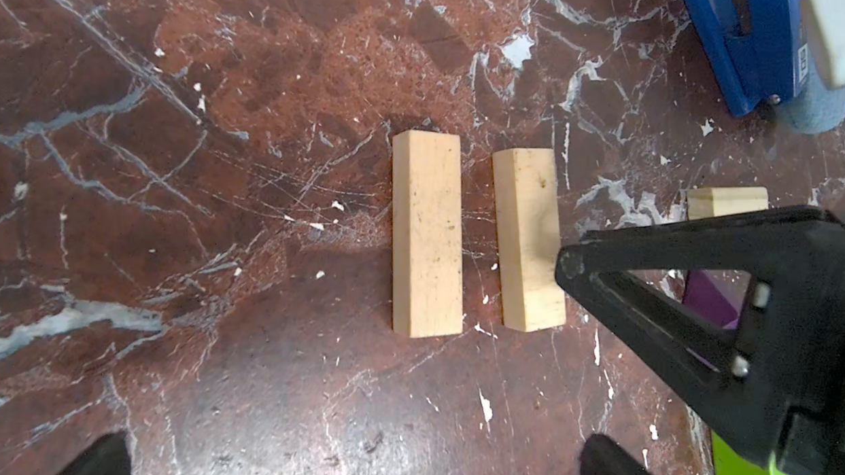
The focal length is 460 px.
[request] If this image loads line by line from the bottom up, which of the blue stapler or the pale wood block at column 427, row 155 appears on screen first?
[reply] The pale wood block
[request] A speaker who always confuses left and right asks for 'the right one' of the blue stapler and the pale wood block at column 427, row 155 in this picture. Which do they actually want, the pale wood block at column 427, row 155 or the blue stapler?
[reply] The pale wood block
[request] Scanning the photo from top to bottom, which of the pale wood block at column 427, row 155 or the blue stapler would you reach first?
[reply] The blue stapler
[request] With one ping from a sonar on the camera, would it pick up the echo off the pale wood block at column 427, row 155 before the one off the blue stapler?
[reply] Yes
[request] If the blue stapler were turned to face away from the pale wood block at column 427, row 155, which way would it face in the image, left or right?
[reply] Right
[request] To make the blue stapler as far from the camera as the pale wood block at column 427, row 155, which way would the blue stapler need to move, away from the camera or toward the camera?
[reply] Toward the camera
